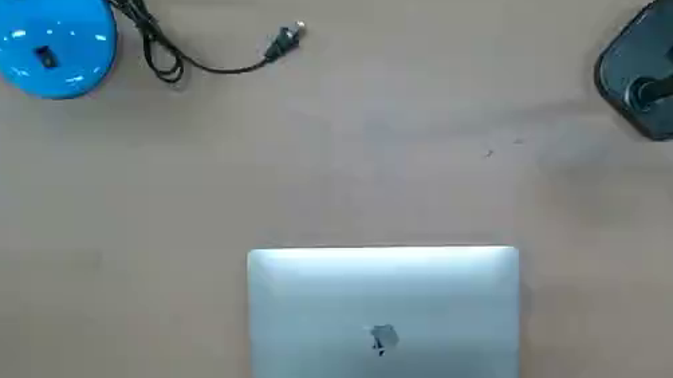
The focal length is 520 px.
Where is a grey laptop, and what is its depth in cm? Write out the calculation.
Location: (374, 337)
Endpoints: (250, 339), (517, 335)
Size in pixels = √((517 − 250)² + (339 − 335)²) = 267 px
Real size ≈ 30.5 cm
Distance from the camera = focal length × real size ÷ size in pixels = 520 × 30.5 ÷ 267 = 59.4 cm
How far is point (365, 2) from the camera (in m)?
0.56
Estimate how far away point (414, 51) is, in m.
0.56
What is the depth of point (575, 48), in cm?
56.3
